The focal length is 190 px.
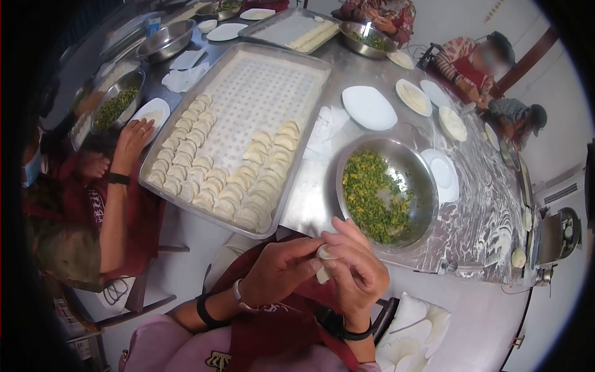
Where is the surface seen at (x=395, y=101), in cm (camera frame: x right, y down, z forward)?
(31.7, -31.5, 61.6)

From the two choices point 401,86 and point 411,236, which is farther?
point 401,86

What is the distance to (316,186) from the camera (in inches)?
18.87

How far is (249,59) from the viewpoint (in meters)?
0.540

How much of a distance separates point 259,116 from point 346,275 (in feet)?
1.455

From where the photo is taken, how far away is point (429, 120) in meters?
0.636

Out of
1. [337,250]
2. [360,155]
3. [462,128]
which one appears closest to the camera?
[337,250]

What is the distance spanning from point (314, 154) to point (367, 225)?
217 millimetres

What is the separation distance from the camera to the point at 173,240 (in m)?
0.850

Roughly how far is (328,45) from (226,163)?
68.0 cm

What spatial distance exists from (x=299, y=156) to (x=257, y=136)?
12.3 centimetres

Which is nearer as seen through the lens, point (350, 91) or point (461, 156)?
point (350, 91)

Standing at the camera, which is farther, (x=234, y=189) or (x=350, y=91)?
(x=350, y=91)

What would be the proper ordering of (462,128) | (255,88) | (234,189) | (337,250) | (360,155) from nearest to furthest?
1. (337,250)
2. (234,189)
3. (360,155)
4. (255,88)
5. (462,128)

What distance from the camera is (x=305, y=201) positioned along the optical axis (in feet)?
1.550

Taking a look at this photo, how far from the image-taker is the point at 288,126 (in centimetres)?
46.5

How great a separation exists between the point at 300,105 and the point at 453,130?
1.945ft

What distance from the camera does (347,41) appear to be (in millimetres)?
687

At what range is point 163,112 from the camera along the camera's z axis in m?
0.424

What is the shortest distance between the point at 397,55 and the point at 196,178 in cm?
100.5

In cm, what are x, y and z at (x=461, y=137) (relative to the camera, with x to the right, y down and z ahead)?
(61.3, -19.7, 58.0)

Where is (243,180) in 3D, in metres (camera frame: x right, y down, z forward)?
(-0.149, -0.013, 0.406)

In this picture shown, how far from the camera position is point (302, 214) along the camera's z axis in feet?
1.555
